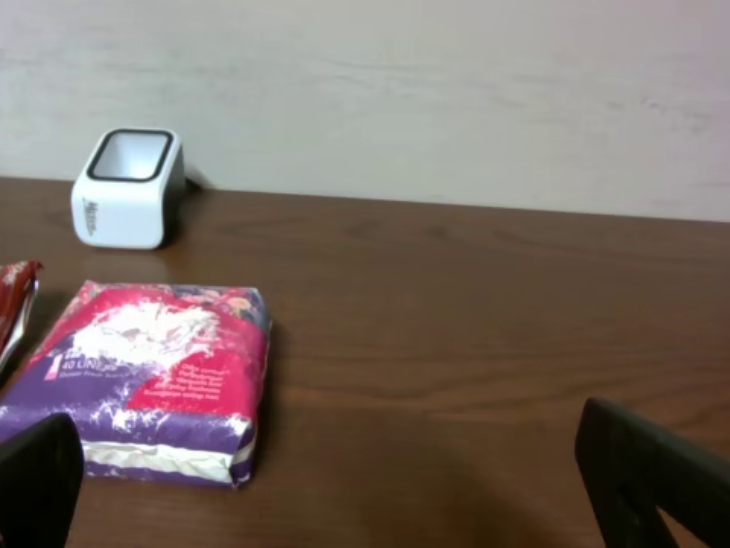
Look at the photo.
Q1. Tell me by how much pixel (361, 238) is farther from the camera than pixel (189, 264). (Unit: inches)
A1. about 2.8 inches

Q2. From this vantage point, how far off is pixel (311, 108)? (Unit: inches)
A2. about 21.1 inches

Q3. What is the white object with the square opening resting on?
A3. The dark brown wooden surface

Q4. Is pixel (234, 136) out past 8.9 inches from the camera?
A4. yes

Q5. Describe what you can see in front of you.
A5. A dark brown wooden surface stands against a pale wall, with most of its right side empty. On the left are a pink and purple packet, a white object with a dark-rimmed square opening, and part of a shiny red item at the edge of the view. The dark tips of your gripper show at the lower left and right.

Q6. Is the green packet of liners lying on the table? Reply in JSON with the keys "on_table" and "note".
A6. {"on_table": true, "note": "The packet of liners is on the table, but it is pink and purple, not green."}

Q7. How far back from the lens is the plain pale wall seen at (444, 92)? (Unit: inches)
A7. about 20.9 inches

